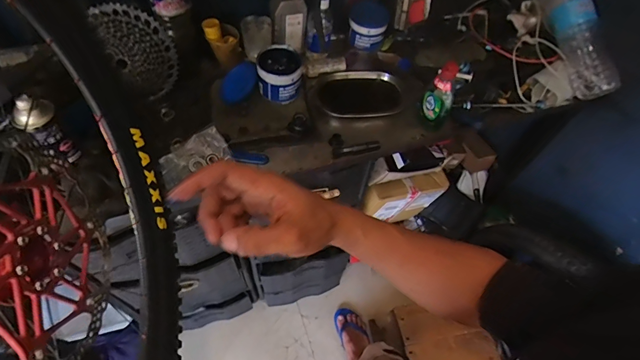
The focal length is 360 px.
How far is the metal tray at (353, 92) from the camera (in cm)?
86.4
